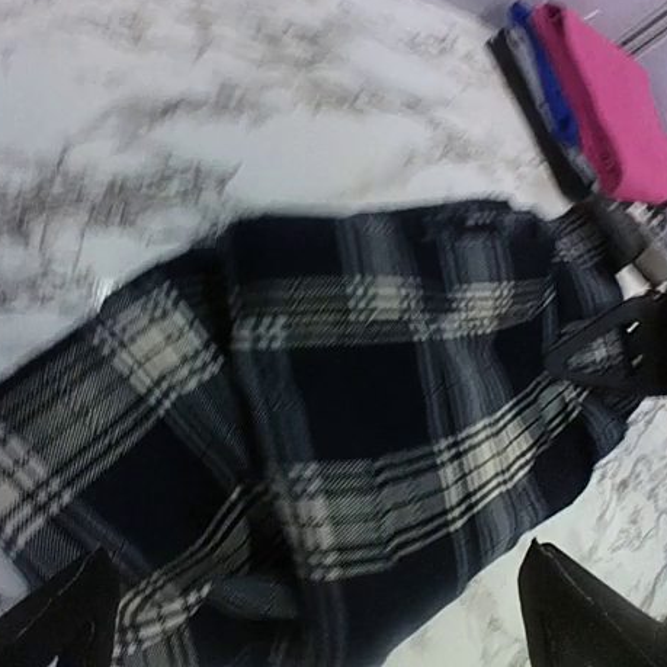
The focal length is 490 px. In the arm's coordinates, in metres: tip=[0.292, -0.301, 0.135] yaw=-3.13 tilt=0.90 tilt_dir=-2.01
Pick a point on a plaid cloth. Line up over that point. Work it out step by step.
Plaid cloth: pixel (310, 420)
Spot straight below the gripper: (215, 549)
Offset right in the image ≈ 0.027 m
Offset up in the image ≈ 0.046 m
Image right, in the arm's axes = (cos(yaw), sin(yaw)) = (cos(-3.13), sin(-3.13)) = (-1.000, -0.012)
Image up, in the arm's axes = (-sin(yaw), cos(yaw)) = (0.012, -1.000)
Move = offset right * image right + offset up * image up = 0.027 * (-1.000, -0.012) + 0.046 * (0.012, -1.000) = (-0.026, -0.046) m
Goal = tip + move = (0.292, -0.301) + (-0.026, -0.046) = (0.266, -0.347) m
Length of the move = sqrt((-0.026)^2 + (-0.046)^2) = 0.053 m
Lined up to begin with (within 0.02 m)? 0.053 >= 0.02, so no
